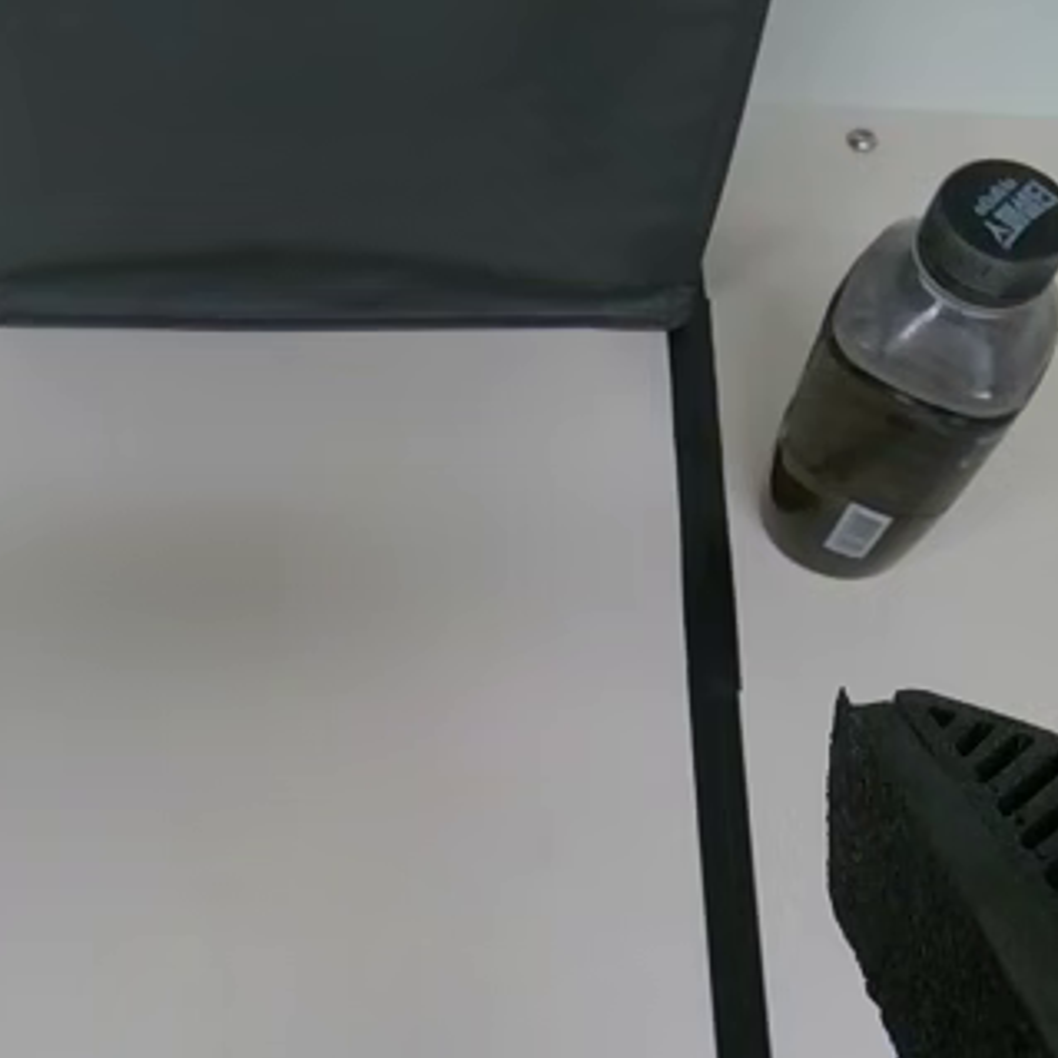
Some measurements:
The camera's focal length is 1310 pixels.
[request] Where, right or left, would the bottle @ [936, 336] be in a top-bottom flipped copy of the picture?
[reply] Right.
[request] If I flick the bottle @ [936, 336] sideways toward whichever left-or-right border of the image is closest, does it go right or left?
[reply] Right.
